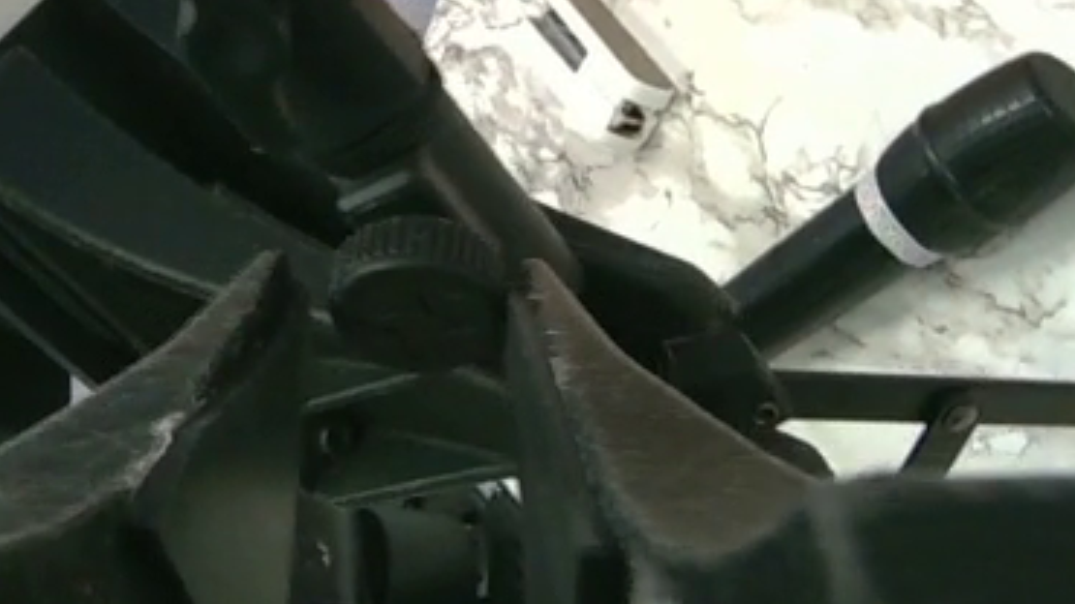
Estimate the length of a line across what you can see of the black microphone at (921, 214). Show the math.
Physical size ~ 3.9 cm
Endpoints: (883, 151), (949, 258)
Size in pixels = sqrt((949 - 883)**2 + (258 - 151)**2) = 126 px
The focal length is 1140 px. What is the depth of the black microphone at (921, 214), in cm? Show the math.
Depth = focal length * physical size / size in pixels = 1140 * 3.9 / 126 = 35.3 cm
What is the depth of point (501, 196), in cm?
15.4
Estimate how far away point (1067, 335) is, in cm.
34.2
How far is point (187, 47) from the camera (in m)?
0.123
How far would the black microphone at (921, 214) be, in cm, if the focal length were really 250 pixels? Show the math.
Depth = focal length * physical size / size in pixels = 250 * 3.9 / 126 = 7.7 cm
